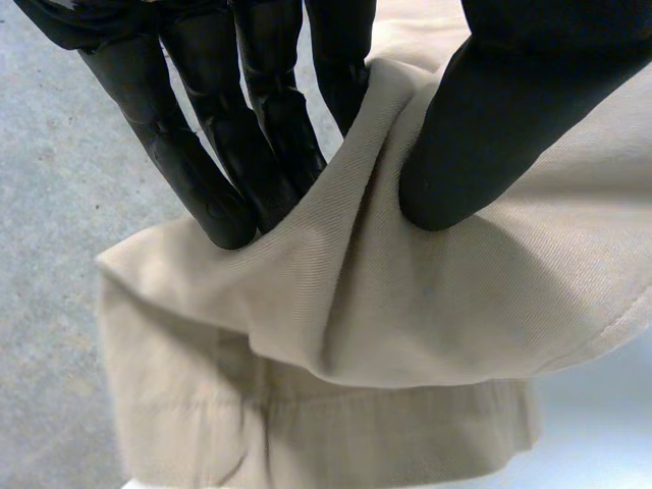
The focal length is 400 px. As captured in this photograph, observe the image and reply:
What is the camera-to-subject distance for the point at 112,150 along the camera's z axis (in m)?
0.490

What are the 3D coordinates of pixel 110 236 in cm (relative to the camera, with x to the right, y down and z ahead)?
(-27.2, -1.4, 50.0)

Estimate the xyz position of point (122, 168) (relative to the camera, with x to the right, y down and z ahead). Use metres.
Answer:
(-0.256, -0.099, 0.498)

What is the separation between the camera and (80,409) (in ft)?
1.657

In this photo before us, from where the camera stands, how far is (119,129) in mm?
492

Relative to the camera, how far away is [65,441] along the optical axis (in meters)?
0.499

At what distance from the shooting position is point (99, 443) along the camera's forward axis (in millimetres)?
519

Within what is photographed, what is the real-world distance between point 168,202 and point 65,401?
0.281 metres

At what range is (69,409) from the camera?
19.62 inches

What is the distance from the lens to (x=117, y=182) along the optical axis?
497mm

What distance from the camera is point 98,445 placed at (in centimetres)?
51.9

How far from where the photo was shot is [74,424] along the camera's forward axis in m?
0.503

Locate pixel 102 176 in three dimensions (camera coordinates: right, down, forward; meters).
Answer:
(-0.276, -0.087, 0.487)
